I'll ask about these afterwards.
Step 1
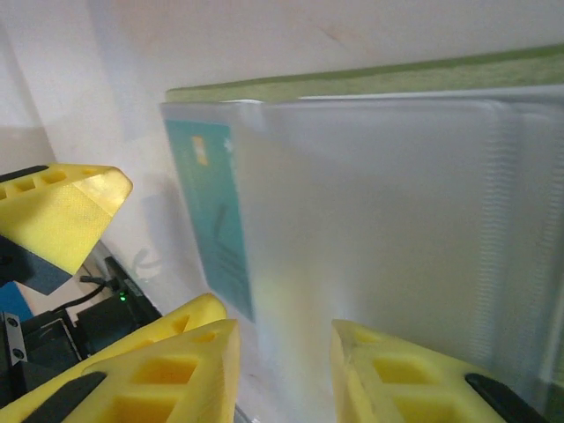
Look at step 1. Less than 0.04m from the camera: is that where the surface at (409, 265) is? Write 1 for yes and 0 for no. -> 0
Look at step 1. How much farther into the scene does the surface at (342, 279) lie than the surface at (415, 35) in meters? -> 0.040
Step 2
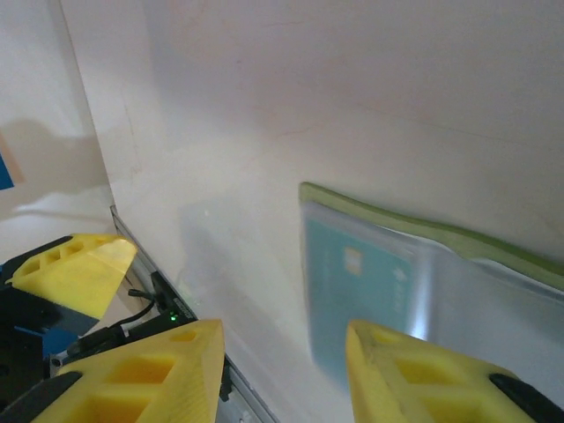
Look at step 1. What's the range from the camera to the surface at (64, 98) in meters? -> 0.345
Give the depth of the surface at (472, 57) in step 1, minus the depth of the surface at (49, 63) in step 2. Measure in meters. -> -0.450
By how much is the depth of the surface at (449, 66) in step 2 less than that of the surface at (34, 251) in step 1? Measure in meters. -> 0.066
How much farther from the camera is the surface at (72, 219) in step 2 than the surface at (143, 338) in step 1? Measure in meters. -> 0.508
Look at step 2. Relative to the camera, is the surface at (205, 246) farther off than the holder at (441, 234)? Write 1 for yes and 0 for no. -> 1
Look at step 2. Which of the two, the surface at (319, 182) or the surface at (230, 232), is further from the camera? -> surface at (230, 232)
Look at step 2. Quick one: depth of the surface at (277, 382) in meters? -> 0.274
